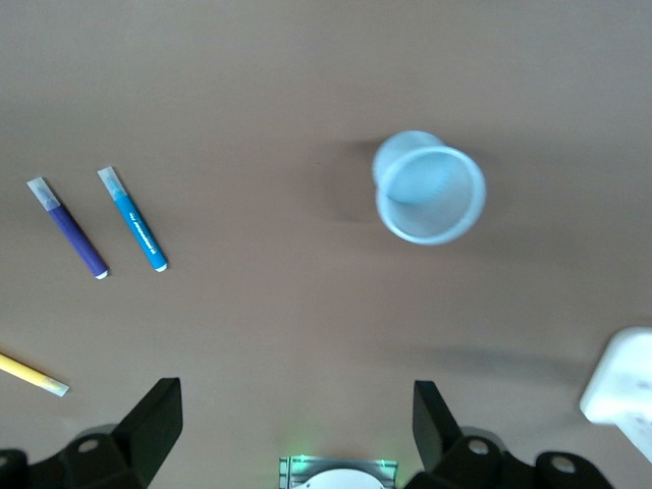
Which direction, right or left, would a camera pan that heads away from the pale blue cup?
left

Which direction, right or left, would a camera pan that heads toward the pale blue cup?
right

